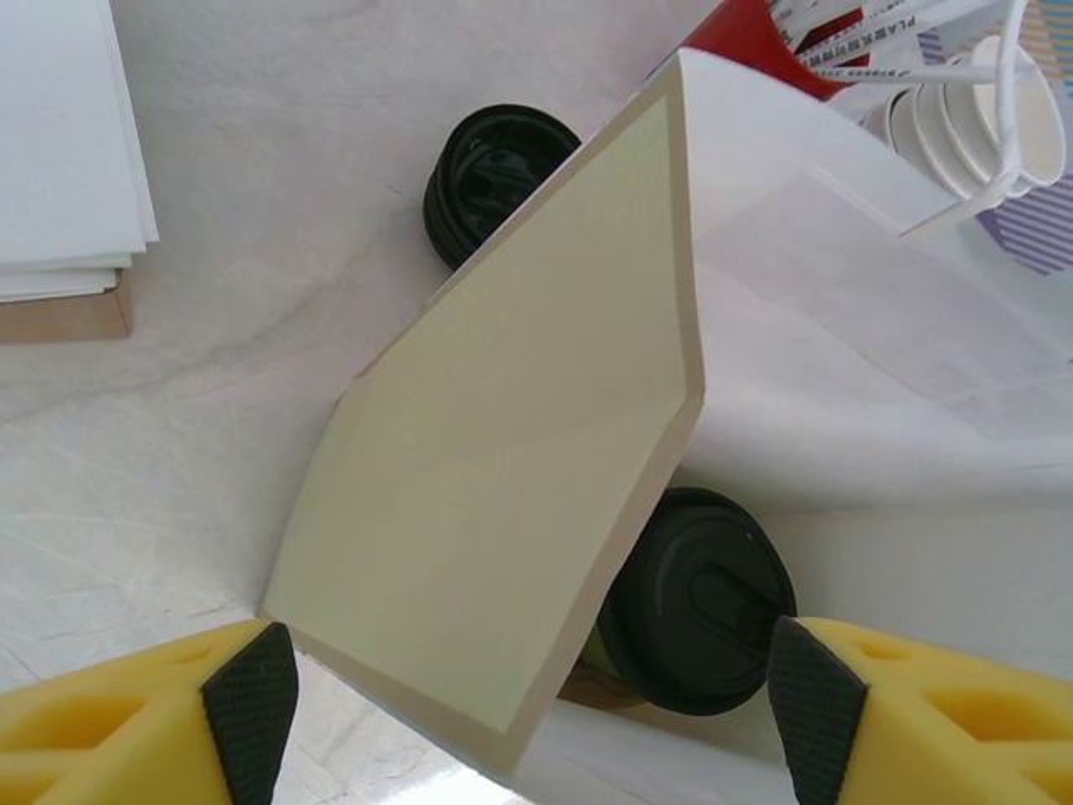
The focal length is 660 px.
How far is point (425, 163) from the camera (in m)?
0.384
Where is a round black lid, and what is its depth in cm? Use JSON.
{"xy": [698, 596], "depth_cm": 25.2}
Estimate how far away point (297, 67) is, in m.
0.360
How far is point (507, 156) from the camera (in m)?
0.358
